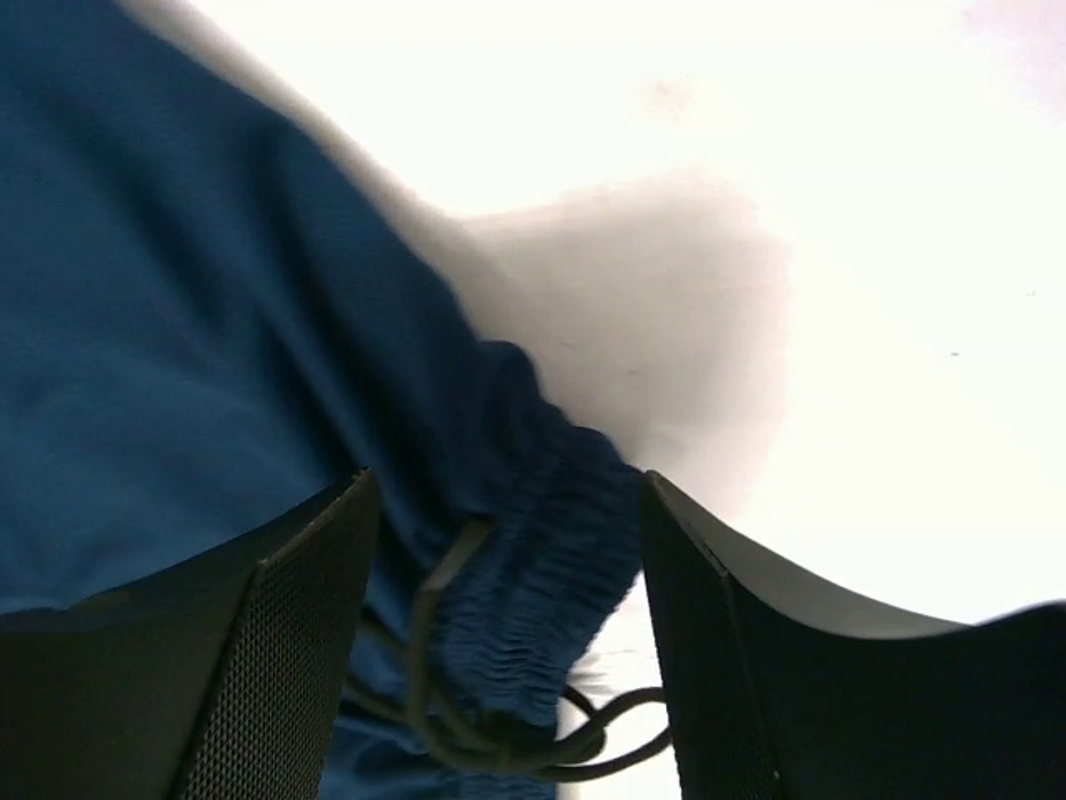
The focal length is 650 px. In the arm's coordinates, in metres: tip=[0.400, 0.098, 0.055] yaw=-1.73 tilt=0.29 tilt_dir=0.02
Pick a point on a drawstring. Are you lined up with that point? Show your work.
Drawstring: pixel (468, 749)
Spot straight below the gripper: (516, 406)
Offset right in the image ≈ -0.017 m
Offset up in the image ≈ -0.132 m
Image right, in the arm's axes = (cos(yaw), sin(yaw)) = (cos(-1.73), sin(-1.73)) = (-0.159, -0.987)
Image up, in the arm's axes = (-sin(yaw), cos(yaw)) = (0.987, -0.159)
Move = offset right · image right + offset up · image up = -0.017 · (-0.159, -0.987) + (-0.132) · (0.987, -0.159) = (-0.128, 0.038) m
Target = tip + move = (0.400, 0.098) + (-0.128, 0.038) = (0.272, 0.136) m
Length of the move = √((-0.128)² + 0.038²) = 0.134 m
Lined up (within 0.02 m)? 0.134 ≥ 0.02, so no
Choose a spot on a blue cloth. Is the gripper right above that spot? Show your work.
Blue cloth: pixel (224, 337)
Spot straight below the gripper: (516, 406)
Offset right in the image ≈ -0.076 m
Offset up in the image ≈ 0.019 m
Image right, in the arm's axes = (cos(yaw), sin(yaw)) = (cos(-1.73), sin(-1.73)) = (-0.159, -0.987)
Image up, in the arm's axes = (-sin(yaw), cos(yaw)) = (0.987, -0.159)
Move = offset right · image right + offset up · image up = -0.076 · (-0.159, -0.987) + 0.019 · (0.987, -0.159) = (0.031, 0.072) m
Target = tip + move = (0.400, 0.098) + (0.031, 0.072) = (0.431, 0.170) m
Length of the move = √(0.031² + 0.072²) = 0.078 m
Lined up (within 0.02 m)? 0.078 ≥ 0.02, so no
